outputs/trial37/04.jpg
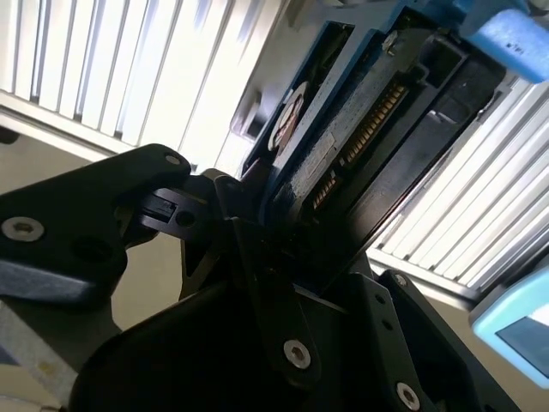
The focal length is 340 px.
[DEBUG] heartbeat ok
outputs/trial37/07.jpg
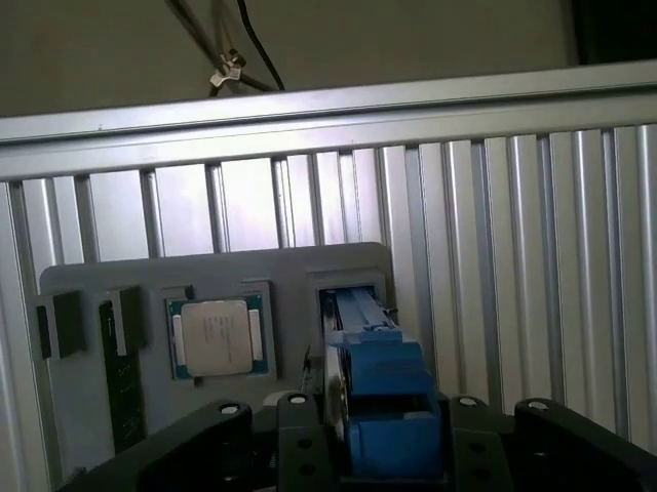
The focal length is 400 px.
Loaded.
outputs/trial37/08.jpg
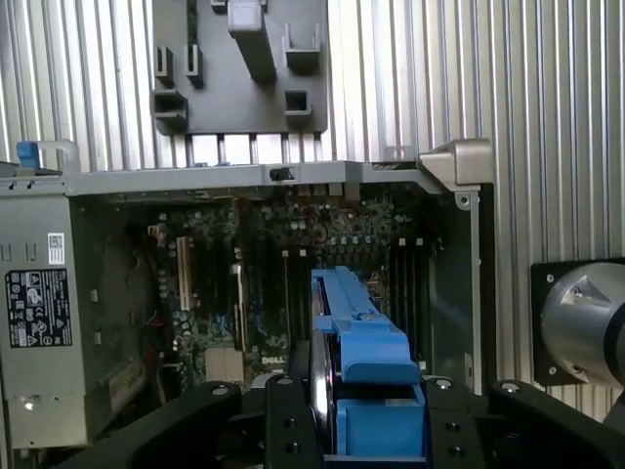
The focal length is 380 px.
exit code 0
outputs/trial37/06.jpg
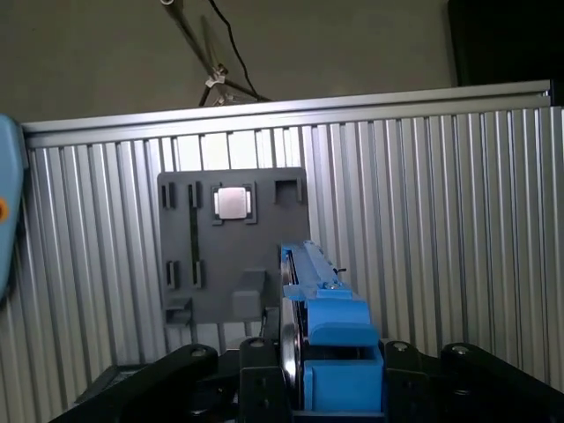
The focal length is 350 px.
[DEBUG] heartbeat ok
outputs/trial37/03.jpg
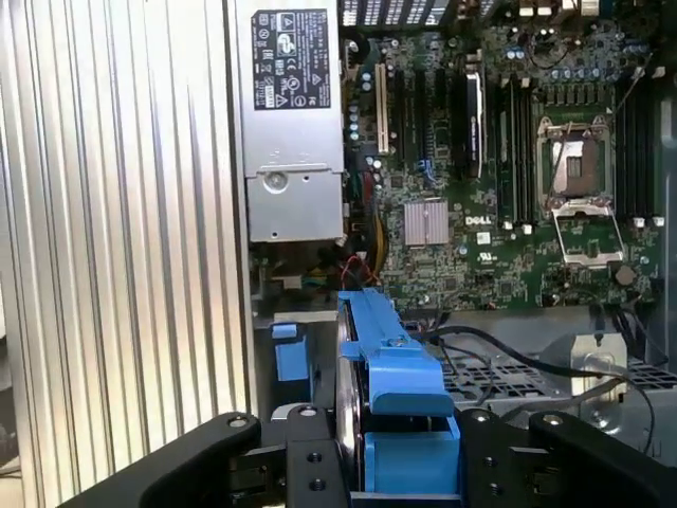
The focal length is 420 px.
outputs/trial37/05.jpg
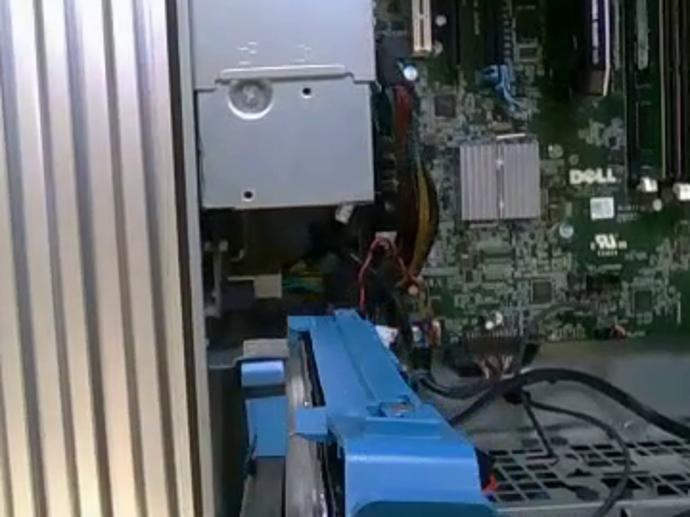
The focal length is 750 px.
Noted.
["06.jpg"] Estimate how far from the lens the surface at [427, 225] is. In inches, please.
The surface at [427, 225] has a depth from the camera of 19.5 in.
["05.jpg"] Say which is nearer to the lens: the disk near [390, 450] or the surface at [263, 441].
Between the disk near [390, 450] and the surface at [263, 441], the one that comes first in depth is the disk near [390, 450].
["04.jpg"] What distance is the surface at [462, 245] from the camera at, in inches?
The distance from the camera to the surface at [462, 245] comes out to 16.0 in.
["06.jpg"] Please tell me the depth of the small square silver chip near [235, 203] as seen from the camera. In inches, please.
The range from the camera to the small square silver chip near [235, 203] is 18.4 in.
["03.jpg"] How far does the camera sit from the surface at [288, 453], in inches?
Seen from the camera, the surface at [288, 453] lies at a depth of 3.3 in.
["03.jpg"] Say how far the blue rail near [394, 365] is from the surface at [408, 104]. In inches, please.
The distance from the blue rail near [394, 365] to the surface at [408, 104] is 14.6 in.
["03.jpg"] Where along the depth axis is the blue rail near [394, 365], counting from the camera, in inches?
The camera is separated from the blue rail near [394, 365] by 3.8 in.
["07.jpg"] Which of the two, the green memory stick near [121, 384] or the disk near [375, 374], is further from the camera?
Of the green memory stick near [121, 384] and the disk near [375, 374], the camera is farther from the green memory stick.
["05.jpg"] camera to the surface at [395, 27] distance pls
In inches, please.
Along the camera's viewing axis, the surface at [395, 27] is 16.3 in out.
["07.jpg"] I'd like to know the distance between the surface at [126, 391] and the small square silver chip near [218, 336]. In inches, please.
The 3D distance between the surface at [126, 391] and the small square silver chip near [218, 336] comes to 2.4 in.
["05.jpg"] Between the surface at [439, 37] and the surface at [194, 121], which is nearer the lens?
When the surface at [194, 121] and the surface at [439, 37] are compared by distance to the camera, the closer is the surface at [194, 121].
